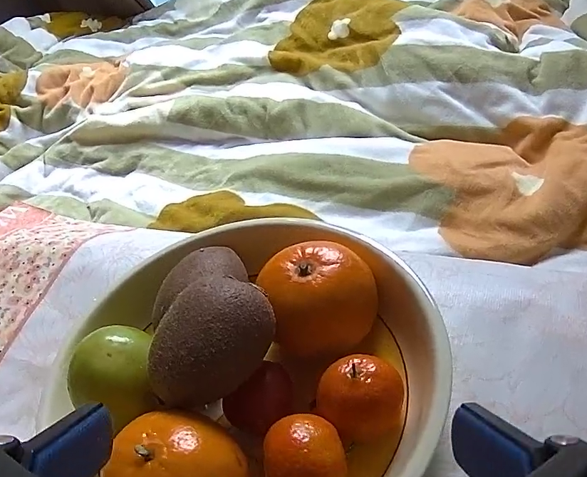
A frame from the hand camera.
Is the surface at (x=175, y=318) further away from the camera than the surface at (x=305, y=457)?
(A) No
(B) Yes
B
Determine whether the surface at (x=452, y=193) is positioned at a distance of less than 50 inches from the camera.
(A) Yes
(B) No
A
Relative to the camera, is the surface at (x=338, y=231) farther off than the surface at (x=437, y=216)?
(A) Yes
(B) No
B
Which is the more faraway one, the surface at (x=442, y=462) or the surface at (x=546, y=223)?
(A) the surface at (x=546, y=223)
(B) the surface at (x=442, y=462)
A
